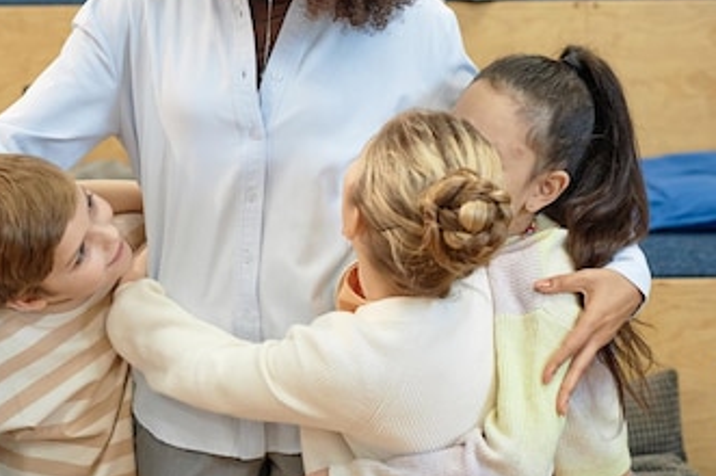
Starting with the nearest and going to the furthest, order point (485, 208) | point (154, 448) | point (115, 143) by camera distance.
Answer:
point (485, 208)
point (154, 448)
point (115, 143)

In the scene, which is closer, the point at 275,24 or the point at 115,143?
the point at 275,24

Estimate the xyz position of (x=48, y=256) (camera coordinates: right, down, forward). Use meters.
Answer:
(-0.33, 0.02, 1.54)

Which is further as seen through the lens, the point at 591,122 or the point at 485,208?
the point at 591,122

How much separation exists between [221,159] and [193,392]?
245 millimetres

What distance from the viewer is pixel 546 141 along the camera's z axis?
5.31 ft

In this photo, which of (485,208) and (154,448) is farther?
(154,448)

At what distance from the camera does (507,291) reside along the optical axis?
1595mm

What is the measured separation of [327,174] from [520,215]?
25 cm

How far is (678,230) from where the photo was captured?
9.58ft

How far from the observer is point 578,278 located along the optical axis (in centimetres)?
161

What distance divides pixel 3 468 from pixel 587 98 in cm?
79

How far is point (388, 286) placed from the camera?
4.82 feet

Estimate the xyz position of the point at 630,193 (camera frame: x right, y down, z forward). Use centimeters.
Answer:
(31, -5, 167)

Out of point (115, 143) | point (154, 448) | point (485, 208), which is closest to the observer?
point (485, 208)

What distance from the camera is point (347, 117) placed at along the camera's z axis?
1535mm

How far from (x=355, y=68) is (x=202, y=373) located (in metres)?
0.36

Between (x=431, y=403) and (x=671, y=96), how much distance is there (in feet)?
6.25

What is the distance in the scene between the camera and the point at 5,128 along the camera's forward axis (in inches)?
64.0

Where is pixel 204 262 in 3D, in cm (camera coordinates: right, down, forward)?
(-17, 3, 157)

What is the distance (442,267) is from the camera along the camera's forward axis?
56.5 inches

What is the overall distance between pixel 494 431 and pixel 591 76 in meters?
0.43

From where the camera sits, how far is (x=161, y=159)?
1.57m
